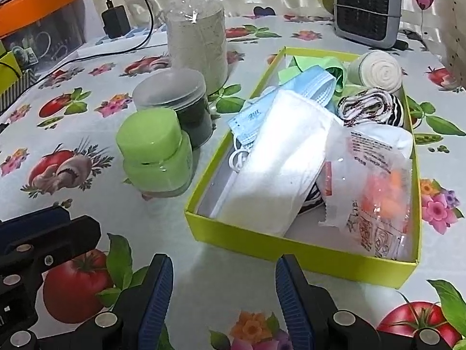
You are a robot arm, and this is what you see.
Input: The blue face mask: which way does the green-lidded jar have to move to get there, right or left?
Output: right
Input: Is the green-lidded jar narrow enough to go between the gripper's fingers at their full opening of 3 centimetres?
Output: Nope
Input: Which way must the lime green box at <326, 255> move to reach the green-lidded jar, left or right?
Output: left
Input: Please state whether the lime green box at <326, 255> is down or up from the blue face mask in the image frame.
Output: down
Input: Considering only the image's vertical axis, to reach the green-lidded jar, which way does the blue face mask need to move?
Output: down
